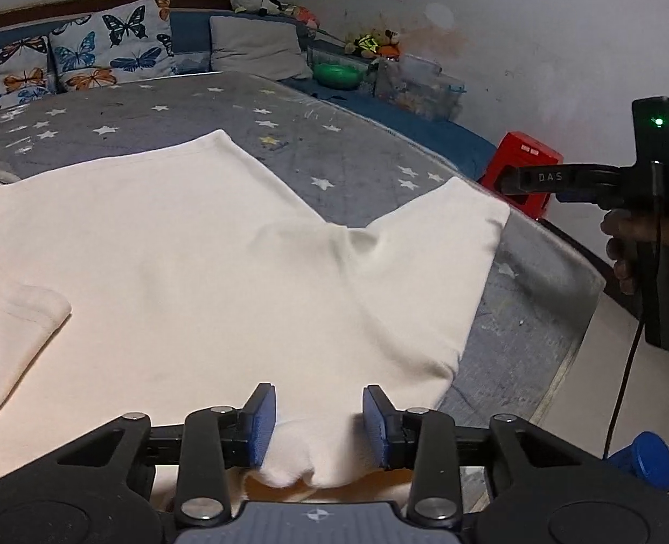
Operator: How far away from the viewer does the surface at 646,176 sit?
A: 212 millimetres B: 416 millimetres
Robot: A: 212 millimetres
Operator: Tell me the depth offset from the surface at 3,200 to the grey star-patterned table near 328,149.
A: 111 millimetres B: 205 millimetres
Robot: B: 205 millimetres
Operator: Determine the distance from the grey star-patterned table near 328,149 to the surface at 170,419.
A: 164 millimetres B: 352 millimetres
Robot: B: 352 millimetres
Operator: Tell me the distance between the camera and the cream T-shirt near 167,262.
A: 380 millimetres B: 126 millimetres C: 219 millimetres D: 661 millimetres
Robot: C: 219 millimetres
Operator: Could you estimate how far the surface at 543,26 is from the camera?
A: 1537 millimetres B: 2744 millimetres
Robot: A: 1537 millimetres
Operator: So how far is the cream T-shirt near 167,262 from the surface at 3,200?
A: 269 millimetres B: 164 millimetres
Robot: B: 164 millimetres
